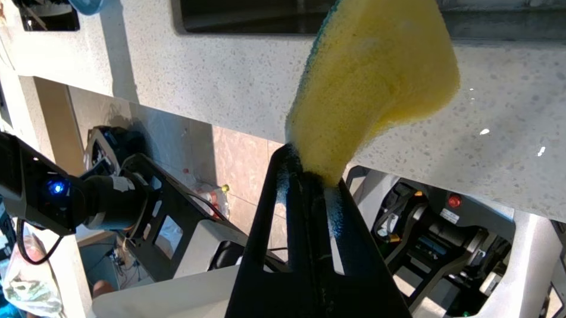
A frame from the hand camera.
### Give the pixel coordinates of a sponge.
(374, 69)

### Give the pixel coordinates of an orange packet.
orange packet not found

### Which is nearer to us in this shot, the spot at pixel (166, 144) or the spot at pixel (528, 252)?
the spot at pixel (528, 252)

